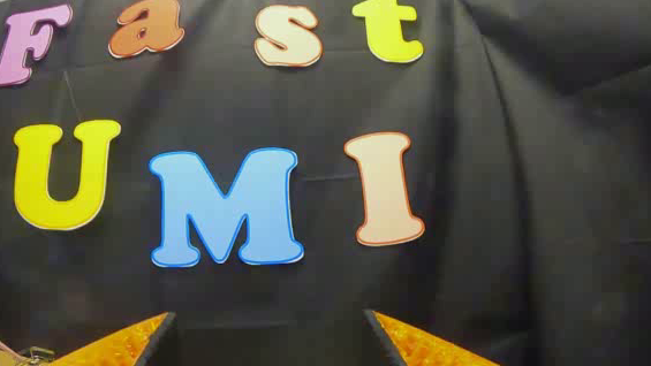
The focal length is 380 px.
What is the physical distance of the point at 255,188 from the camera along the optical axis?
0.85 metres

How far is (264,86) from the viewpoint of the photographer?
35.86 inches

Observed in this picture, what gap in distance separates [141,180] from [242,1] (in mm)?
667

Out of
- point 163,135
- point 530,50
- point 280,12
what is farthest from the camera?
point 280,12

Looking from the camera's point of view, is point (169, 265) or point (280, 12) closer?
point (169, 265)

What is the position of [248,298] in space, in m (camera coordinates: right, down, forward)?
(-0.171, 0.307, 0.805)

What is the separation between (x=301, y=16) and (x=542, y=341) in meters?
1.15

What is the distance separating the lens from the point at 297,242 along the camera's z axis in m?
0.84

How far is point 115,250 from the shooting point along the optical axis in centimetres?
77.5

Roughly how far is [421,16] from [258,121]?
0.64m

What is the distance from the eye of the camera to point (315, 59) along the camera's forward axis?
37.24 inches

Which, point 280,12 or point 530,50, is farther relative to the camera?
point 280,12

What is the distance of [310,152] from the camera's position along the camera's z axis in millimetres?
891

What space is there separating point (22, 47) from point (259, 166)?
89.7cm

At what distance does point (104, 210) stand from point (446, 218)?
0.85 meters

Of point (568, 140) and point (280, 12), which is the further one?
point (280, 12)

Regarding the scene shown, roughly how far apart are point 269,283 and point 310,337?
0.18 meters

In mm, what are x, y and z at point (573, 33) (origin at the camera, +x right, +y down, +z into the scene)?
(529, -330, 581)

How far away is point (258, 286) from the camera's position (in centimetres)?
81.4

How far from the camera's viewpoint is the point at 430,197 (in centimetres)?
89.5

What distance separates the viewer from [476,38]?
920 mm

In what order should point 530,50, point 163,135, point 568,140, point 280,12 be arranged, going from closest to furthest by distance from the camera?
point 568,140 → point 530,50 → point 163,135 → point 280,12

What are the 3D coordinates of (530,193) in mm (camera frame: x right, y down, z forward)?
(463, 34, 741)
